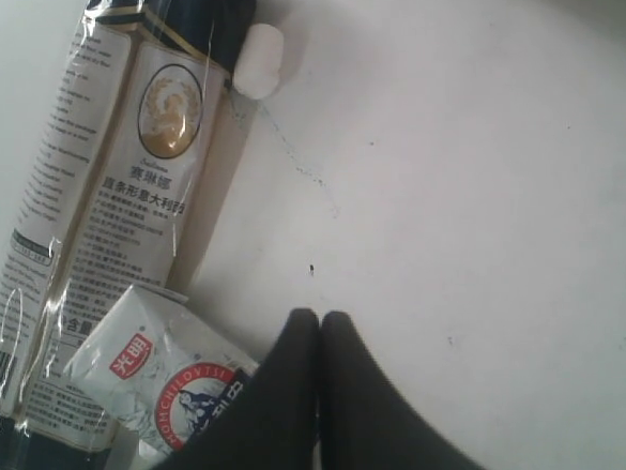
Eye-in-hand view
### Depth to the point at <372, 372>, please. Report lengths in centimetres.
Depth: 9.2 centimetres.

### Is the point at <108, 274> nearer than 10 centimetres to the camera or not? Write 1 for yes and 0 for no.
0

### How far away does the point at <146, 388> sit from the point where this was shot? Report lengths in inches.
Maybe 8.2 inches.

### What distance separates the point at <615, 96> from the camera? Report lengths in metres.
It's roughly 0.217 metres from the lens.

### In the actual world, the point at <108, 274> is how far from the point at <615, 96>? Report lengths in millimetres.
approx 239 millimetres

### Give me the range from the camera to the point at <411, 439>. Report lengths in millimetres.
I'd say 72 millimetres.

